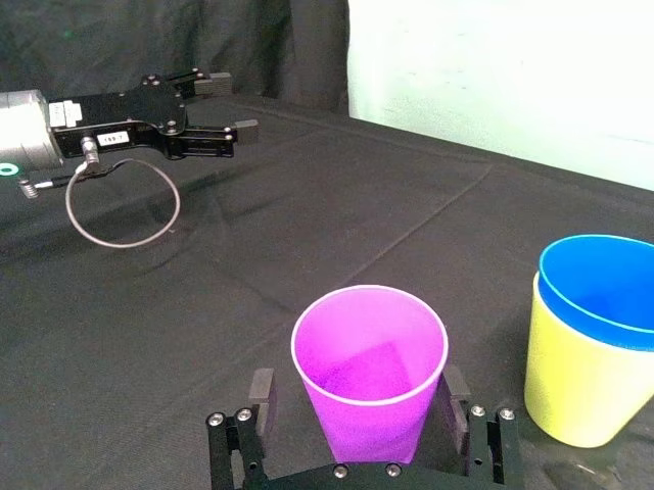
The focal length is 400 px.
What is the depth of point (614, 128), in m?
0.615
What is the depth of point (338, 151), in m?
0.533
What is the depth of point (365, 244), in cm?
36.0
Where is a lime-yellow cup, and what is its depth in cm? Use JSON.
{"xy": [589, 382], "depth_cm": 16.8}
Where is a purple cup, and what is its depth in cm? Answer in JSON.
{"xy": [369, 344], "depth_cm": 20.1}
